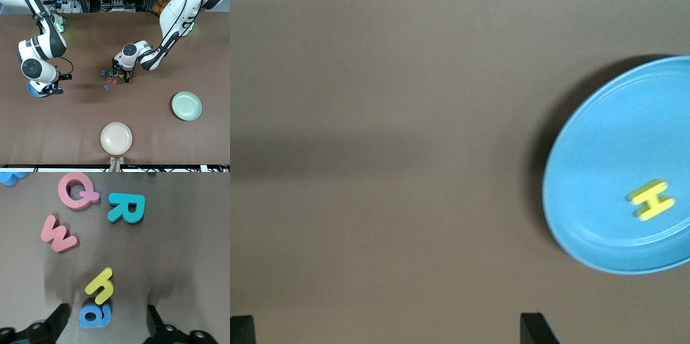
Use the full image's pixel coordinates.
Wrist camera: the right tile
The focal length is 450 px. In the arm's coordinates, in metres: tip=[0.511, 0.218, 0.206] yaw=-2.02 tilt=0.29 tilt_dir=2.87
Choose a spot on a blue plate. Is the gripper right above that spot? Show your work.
Blue plate: pixel (625, 127)
Where the gripper would land: (387, 130)
Gap right in the picture ≈ 0.195 m
Gap up in the picture ≈ -0.003 m
Picture right, in the arm's axes = (cos(yaw), sin(yaw)) = (cos(-2.02), sin(-2.02)) = (-0.434, -0.901)
Picture up, in the arm's axes = (-sin(yaw), cos(yaw)) = (0.901, -0.434)
Move = gap right · picture right + gap up · picture up = 0.195 · (-0.434, -0.901) + (-0.003) · (0.901, -0.434) = (-0.087, -0.174) m
New position = tip + move = (0.511, 0.218) + (-0.087, -0.174) = (0.424, 0.044) m
Distance to move = √((-0.087)² + (-0.174)²) = 0.195 m
Lined up (within 0.02 m)? 0.195 ≥ 0.02, so no
